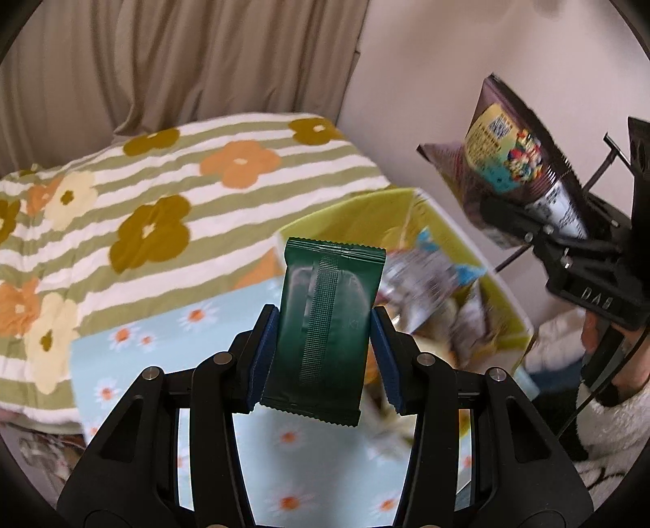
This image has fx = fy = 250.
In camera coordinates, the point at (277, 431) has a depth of 25.3 cm.
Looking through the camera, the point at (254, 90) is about 100.2 cm away.
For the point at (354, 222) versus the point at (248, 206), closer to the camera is the point at (354, 222).
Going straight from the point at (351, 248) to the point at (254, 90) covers 120.9 cm.
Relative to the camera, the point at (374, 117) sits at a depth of 103.3 cm.
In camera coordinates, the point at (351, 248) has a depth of 14.0 cm.
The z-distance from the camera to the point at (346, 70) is 102.0 cm.
